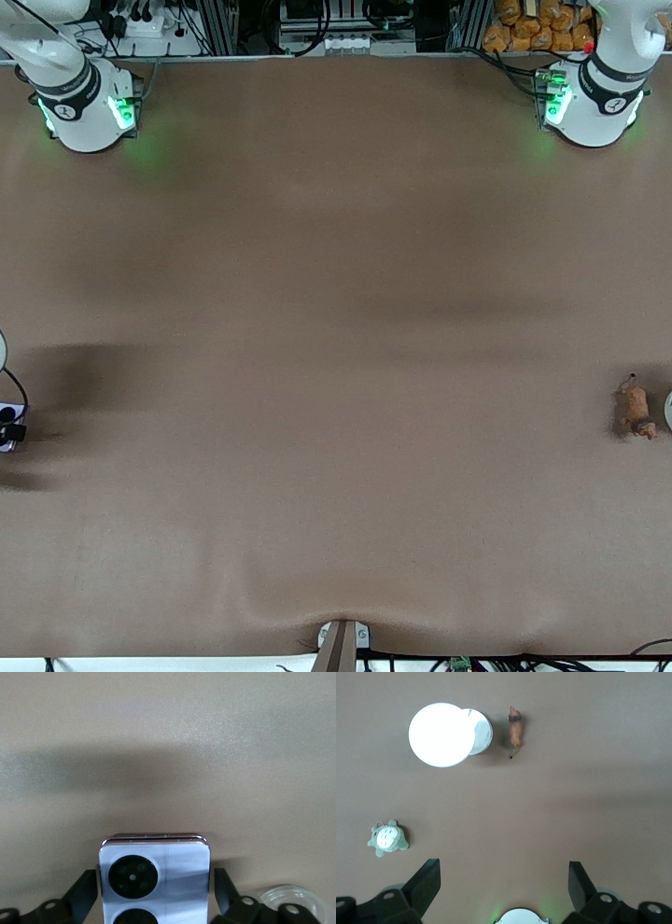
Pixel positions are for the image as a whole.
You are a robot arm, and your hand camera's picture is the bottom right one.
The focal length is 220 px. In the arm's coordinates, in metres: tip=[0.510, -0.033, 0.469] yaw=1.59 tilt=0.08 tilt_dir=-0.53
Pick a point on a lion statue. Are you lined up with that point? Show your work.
Lion statue: at (515, 729)
Where the gripper would land: (521, 787)
Offset right in the image ≈ -0.010 m
Offset up in the image ≈ 0.155 m
Image right, in the arm's axes = (cos(yaw), sin(yaw)) = (cos(1.59), sin(1.59)) = (-0.019, 1.000)
Image up, in the arm's axes = (-sin(yaw), cos(yaw)) = (-1.000, -0.019)
Move = offset right * image right + offset up * image up = -0.010 * (-0.019, 1.000) + 0.155 * (-1.000, -0.019) = (-0.155, -0.013) m
New position = tip + move = (0.510, -0.033) + (-0.155, -0.013) = (0.355, -0.046) m
Distance to move = sqrt((-0.155)^2 + (-0.013)^2) = 0.156 m
Lined up (within 0.02 m)? 0.156 >= 0.02, so no
